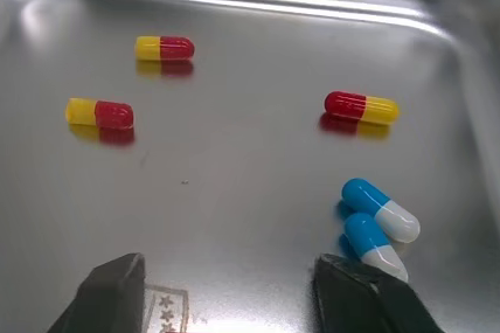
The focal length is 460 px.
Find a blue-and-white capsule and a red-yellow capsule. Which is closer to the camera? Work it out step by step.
Blue-and-white capsule: at (361, 195), depth ≈ 11.3 cm
Red-yellow capsule: at (151, 48), depth ≈ 15.4 cm
Comparison: 11.3 < 15.4
Closer to the camera: blue-and-white capsule
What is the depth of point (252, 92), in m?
0.146
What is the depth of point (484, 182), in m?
0.122
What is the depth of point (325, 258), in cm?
9.5
